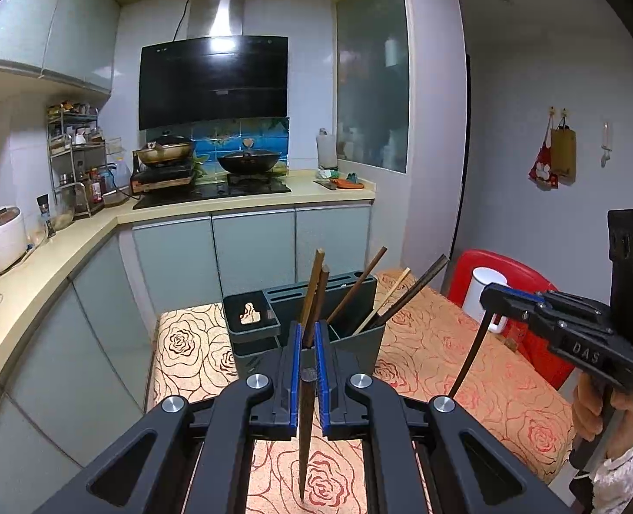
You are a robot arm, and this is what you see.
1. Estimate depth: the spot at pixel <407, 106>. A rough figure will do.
35 in
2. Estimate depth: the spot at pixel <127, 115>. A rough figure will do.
44 in
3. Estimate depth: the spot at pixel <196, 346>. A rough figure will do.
18 in
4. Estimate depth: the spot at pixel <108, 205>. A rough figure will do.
41 in
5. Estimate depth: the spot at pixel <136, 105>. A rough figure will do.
44 in
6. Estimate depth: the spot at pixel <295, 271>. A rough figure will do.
51 in
